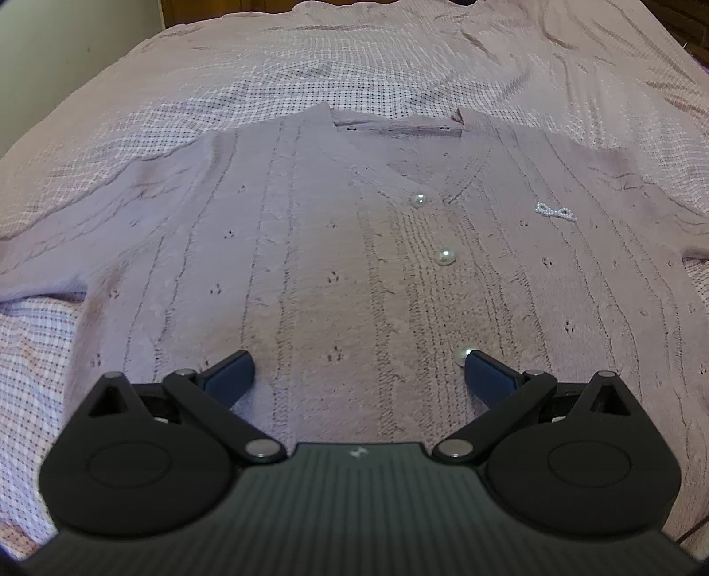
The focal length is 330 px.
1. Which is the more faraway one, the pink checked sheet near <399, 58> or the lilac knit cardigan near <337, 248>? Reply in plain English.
The pink checked sheet is deeper.
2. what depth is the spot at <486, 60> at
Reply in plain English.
50 centimeters, roughly.
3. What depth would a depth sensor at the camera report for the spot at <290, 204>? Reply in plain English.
It's 23 centimeters away.
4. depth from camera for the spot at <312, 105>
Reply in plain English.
Around 34 centimeters.
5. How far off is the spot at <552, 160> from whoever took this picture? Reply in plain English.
That's 28 centimeters.
